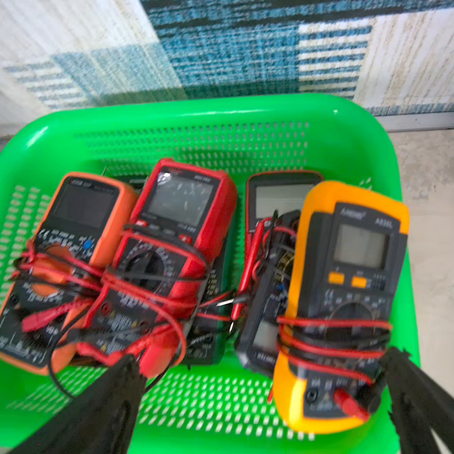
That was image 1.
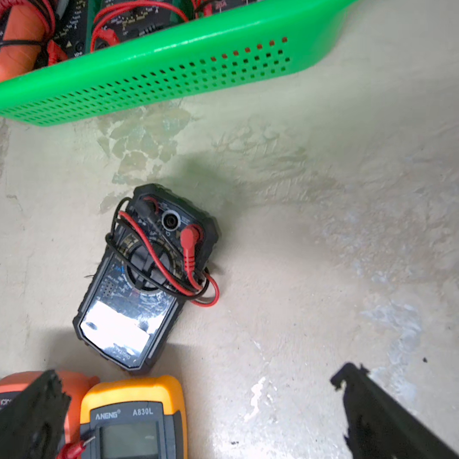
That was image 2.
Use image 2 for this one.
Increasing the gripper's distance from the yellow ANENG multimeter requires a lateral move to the right.
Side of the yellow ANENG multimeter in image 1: right.
